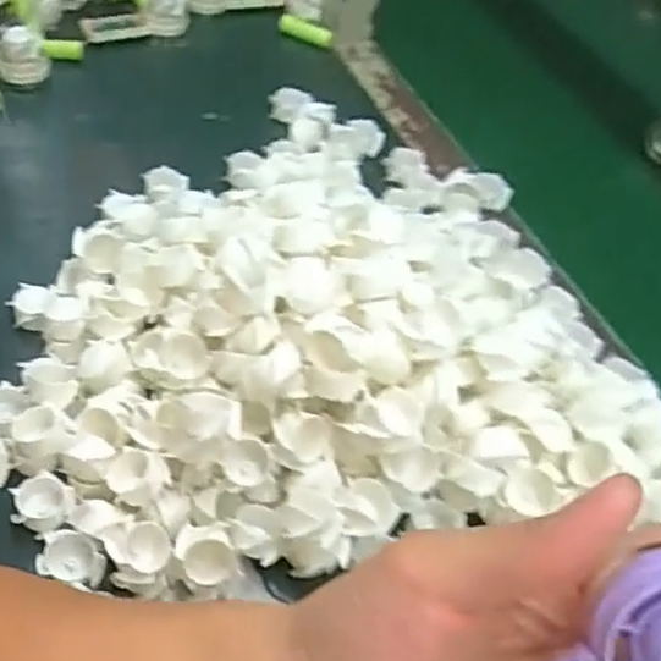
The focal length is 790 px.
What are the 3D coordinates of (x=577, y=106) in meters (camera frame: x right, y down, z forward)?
(0.274, -0.248, 1.003)

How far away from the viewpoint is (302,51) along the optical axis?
74.8 centimetres

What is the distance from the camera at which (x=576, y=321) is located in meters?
0.545

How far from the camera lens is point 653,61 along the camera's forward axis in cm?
103.8

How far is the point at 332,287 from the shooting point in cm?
41.1

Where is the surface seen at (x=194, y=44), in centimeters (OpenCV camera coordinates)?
(-12.6, -25.1, 73.7)

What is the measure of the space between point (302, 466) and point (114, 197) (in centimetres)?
25.4

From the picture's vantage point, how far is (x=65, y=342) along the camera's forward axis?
44.3 cm

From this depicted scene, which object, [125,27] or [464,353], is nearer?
[464,353]

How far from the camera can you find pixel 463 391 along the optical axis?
43.5 cm

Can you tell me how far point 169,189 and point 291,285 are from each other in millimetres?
203

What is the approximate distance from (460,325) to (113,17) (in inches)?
18.49

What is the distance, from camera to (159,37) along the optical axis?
0.714 metres

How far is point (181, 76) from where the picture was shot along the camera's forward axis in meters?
0.713

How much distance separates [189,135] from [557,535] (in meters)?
0.508

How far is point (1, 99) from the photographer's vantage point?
61.4 cm

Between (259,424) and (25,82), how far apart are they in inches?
15.60

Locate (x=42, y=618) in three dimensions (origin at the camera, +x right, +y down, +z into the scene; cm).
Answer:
(-10.8, 10.8, 27.5)

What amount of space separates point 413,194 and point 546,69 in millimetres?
434
